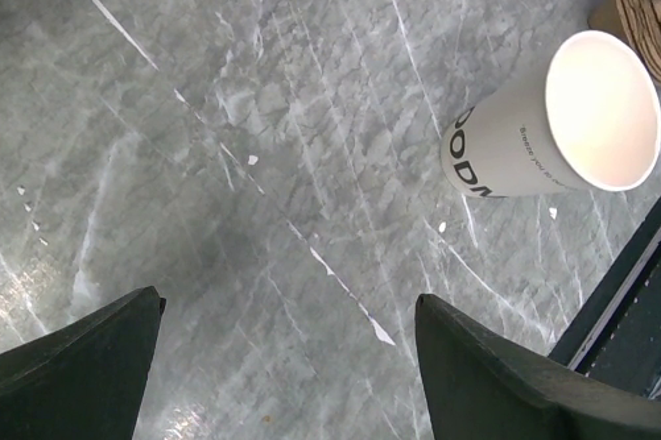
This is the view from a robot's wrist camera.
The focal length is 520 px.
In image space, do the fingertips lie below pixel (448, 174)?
yes
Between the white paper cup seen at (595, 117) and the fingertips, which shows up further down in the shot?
the fingertips
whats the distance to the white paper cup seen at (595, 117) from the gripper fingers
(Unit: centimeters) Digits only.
25.1
